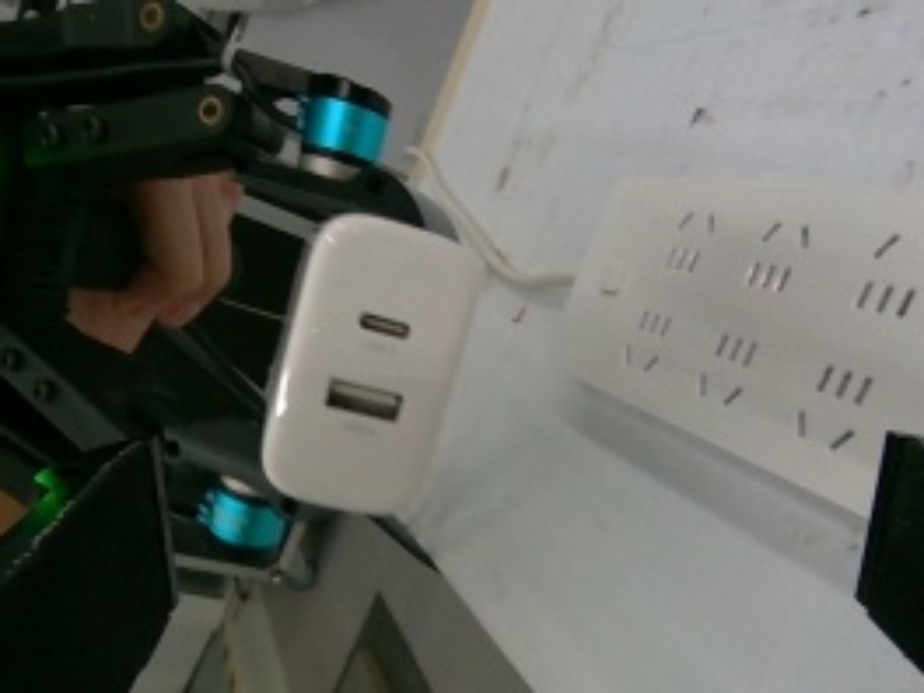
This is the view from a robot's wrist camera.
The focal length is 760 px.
- the charger at (390, 278) width across (centimeters): 2.7
- depth at the power strip at (806, 320) (centimeters): 22.5
- the charger at (390, 278) longest visible dimension (centimeters): 4.7
- the charger at (390, 278) observed depth (centimeters): 11.8
- true distance the power strip at (806, 320) to the charger at (390, 278) (centimeters): 15.9
